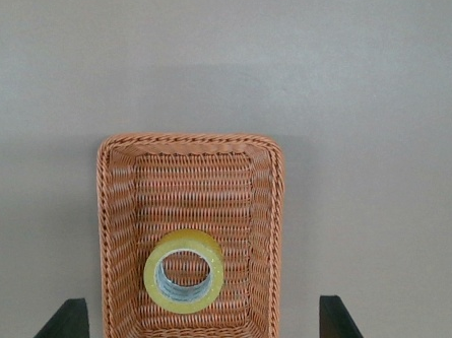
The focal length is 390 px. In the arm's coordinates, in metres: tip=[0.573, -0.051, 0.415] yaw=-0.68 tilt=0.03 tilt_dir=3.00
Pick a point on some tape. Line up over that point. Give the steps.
Tape: pixel (177, 298)
Going straight down, the gripper lands at: (227, 165)
Gap right in the image ~ -0.073 m
Gap up in the image ~ -0.189 m
Image right, in the arm's axes = (cos(yaw), sin(yaw)) = (cos(-0.68), sin(-0.68)) = (0.778, -0.629)
Image up, in the arm's axes = (-sin(yaw), cos(yaw)) = (0.629, 0.778)
Move = gap right * image right + gap up * image up = -0.073 * (0.778, -0.629) + (-0.189) * (0.629, 0.778) = (-0.176, -0.101) m
Target = tip + move = (0.573, -0.051) + (-0.176, -0.101) = (0.397, -0.152) m
Distance to move = sqrt((-0.176)**2 + (-0.101)**2) = 0.203 m
Already lined up (within 0.02 m)? 0.203 >= 0.02, so no
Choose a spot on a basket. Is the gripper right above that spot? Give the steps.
Basket: pixel (212, 184)
Going straight down, the gripper lands at: (227, 165)
Gap right in the image ~ -0.022 m
Gap up in the image ~ -0.029 m
Image right, in the arm's axes = (cos(yaw), sin(yaw)) = (cos(-0.68), sin(-0.68)) = (0.778, -0.629)
Image up, in the arm's axes = (-sin(yaw), cos(yaw)) = (0.629, 0.778)
Move = gap right * image right + gap up * image up = -0.022 * (0.778, -0.629) + (-0.029) * (0.629, 0.778) = (-0.035, -0.009) m
Target = tip + move = (0.573, -0.051) + (-0.035, -0.009) = (0.538, -0.060) m
Distance to move = sqrt((-0.035)**2 + (-0.009)**2) = 0.036 m
Lined up (within 0.02 m)? 0.036 >= 0.02, so no
